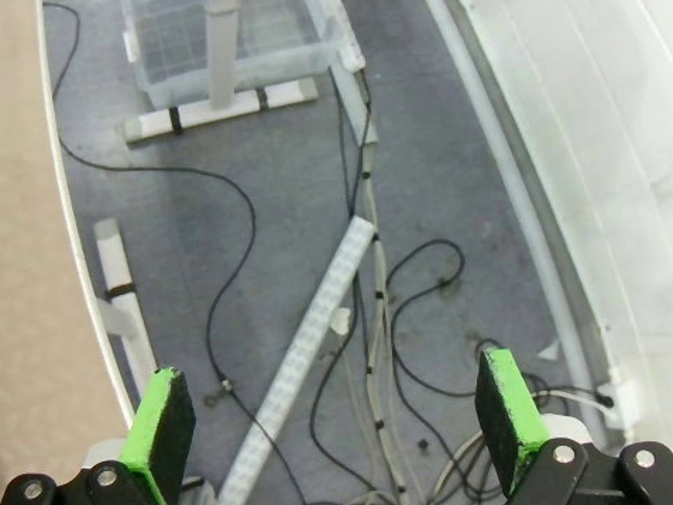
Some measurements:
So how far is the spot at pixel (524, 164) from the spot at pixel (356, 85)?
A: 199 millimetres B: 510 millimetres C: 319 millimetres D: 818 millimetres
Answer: B
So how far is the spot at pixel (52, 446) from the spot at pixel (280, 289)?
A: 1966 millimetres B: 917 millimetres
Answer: B
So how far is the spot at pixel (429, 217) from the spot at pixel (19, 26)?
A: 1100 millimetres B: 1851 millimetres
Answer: A
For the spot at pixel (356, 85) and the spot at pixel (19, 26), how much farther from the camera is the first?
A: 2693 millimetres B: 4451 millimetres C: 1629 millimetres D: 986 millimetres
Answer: D
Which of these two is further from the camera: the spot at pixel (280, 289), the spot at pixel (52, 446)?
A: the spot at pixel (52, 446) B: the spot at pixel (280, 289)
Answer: B
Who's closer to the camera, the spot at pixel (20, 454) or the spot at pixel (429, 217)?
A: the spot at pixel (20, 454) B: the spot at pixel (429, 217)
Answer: A
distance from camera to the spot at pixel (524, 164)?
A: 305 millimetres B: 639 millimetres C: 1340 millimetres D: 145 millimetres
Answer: C
